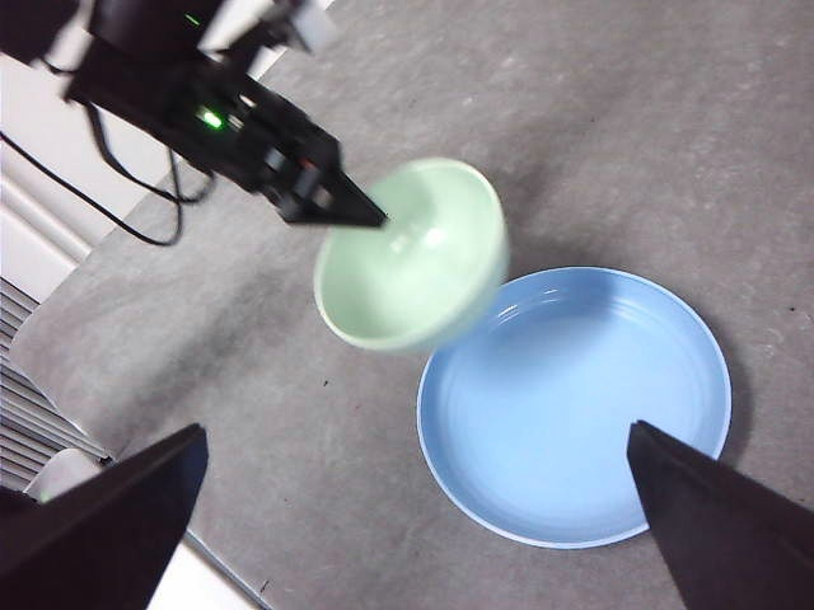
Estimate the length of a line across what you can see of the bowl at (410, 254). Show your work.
Actual size ≈ 14.3 cm
Opposite edges: (344, 338), (488, 180)
Size in the image = sqrt((488 - 344)^2 + (338 - 180)^2) = 214 px
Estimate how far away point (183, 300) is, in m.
0.631
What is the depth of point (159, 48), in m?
0.313
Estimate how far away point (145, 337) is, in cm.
62.0
